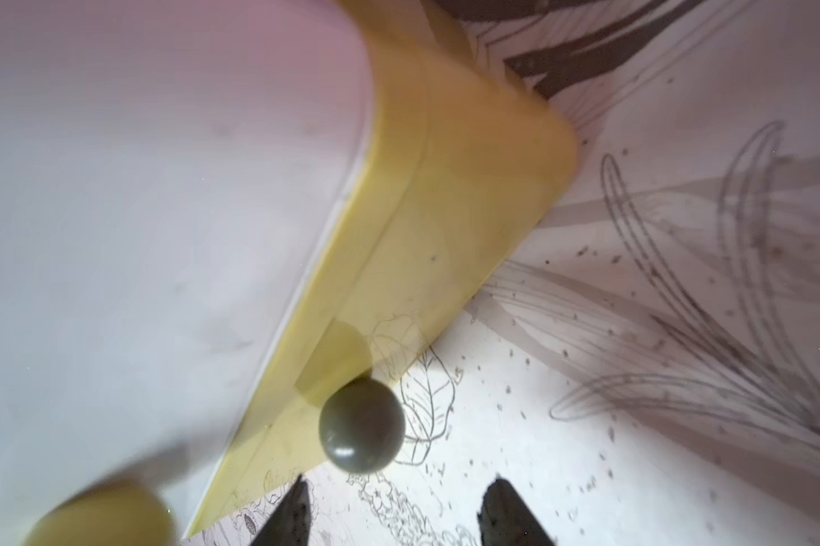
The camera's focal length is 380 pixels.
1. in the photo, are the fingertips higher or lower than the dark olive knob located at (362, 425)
Lower.
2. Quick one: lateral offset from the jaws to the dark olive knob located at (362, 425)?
Left 1.2 cm.
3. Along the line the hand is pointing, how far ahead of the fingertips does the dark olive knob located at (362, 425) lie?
Around 2.3 cm.
